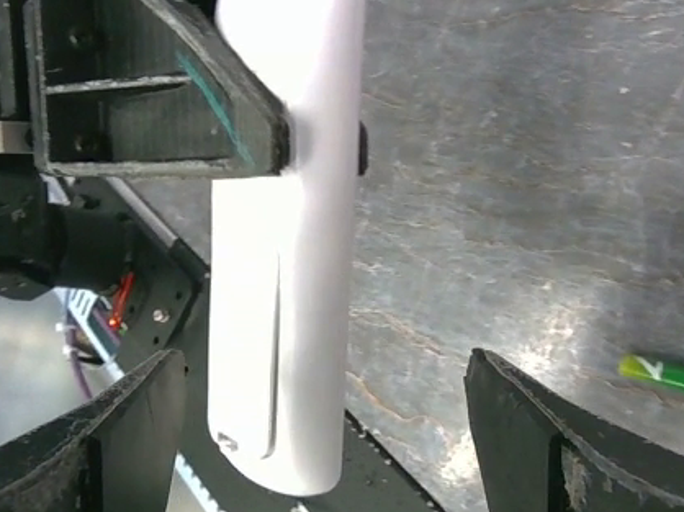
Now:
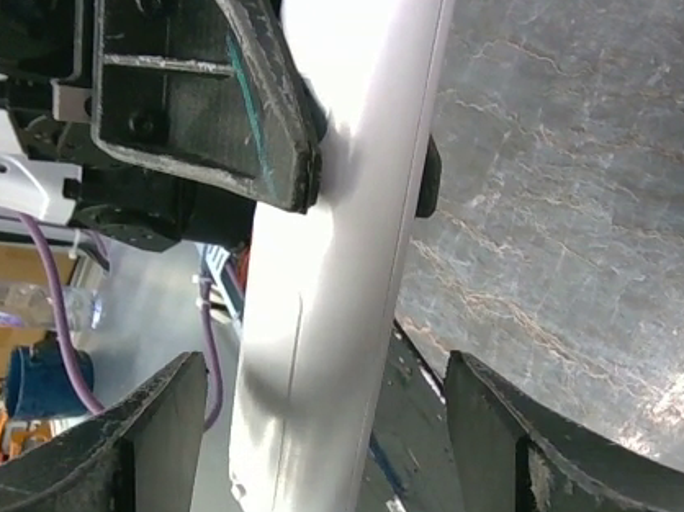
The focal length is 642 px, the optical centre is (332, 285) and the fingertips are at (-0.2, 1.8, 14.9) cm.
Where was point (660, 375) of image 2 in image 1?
[515, 357]
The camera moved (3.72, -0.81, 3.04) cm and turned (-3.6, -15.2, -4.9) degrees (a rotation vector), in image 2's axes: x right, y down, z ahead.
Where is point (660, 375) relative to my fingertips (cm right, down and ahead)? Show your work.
Same point in image 1: (515, 357)
Lens distortion: small
Corrected for the turn = (515, 357) rotated by (3.6, 15.2, 4.9) degrees = (711, 347)
Parallax in x = 711 - 660 = 51 px
Pixels from centre = 711 - 332 = 379 px
Depth = (focal length * move right - pixels from centre * move ahead) / parallax = (642 * 3.72 - 379 * 3.04) / 51 = (2388.24 - 1152.16) / 51 = 1236.08 / 51 = 24.2 cm
Right of the camera = (x - centre x) * depth / focal length = (660 - 332) * 24.2 / 642 = 12.4 cm
Down from the camera = (y - centre y) * depth / focal length = (375 - 285) * 24.2 / 642 = 3.4 cm
From the fingertips = (right, down, depth) - fingertips = (12.4, 3.4, 24.2) - (-0.2, 1.8, 14.9) = (12.6, 1.6, 9.3) cm
Between the fingers? no
